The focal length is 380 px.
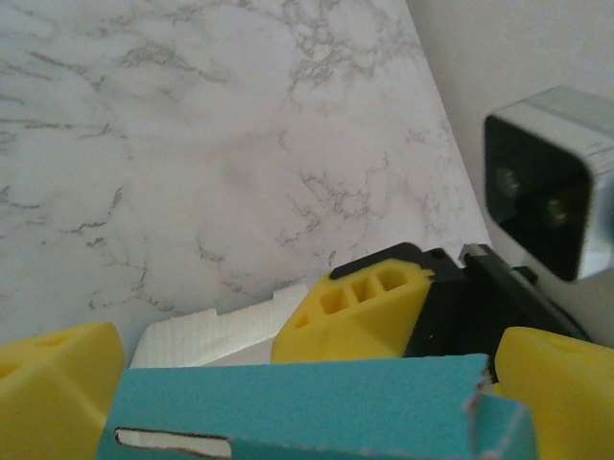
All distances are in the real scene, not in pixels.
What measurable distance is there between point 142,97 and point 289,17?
171 mm

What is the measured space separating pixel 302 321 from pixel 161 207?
0.283 feet

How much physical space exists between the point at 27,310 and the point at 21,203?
38 millimetres

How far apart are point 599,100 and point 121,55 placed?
0.616 feet

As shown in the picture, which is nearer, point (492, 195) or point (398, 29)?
point (492, 195)

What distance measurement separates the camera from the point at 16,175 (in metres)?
0.133

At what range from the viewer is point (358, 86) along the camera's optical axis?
36.3 cm

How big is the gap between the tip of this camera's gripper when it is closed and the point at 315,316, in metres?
0.042

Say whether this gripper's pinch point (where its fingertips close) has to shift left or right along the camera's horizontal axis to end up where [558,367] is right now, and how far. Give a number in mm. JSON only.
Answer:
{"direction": "right", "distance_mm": 48}

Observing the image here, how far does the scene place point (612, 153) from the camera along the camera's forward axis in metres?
0.081

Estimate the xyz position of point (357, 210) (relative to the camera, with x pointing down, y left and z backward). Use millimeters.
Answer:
(-15, -42, -307)

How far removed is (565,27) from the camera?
1.668 feet

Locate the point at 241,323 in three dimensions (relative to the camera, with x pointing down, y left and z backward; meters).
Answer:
(0.048, 0.032, -0.189)

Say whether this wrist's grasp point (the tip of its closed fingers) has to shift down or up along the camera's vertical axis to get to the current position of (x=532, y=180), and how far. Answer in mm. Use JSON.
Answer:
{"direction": "up", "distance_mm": 43}

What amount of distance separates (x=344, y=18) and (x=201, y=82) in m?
0.233

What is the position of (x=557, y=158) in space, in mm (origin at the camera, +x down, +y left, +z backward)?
(-17, -61, -89)

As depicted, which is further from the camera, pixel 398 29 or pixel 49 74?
pixel 398 29

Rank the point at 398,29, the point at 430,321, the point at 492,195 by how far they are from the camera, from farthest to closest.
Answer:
the point at 398,29
the point at 430,321
the point at 492,195

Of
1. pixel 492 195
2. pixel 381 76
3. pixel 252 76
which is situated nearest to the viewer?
pixel 492 195

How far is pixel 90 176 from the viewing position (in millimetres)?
152

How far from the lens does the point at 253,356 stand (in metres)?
0.192

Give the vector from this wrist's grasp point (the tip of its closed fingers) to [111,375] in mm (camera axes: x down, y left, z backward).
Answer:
(6, 49, 4)

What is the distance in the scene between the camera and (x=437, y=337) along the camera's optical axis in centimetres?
15.3

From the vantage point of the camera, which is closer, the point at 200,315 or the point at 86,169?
the point at 86,169

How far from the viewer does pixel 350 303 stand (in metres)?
0.138

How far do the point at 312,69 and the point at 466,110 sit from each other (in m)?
0.398

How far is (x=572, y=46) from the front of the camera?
51.1 cm
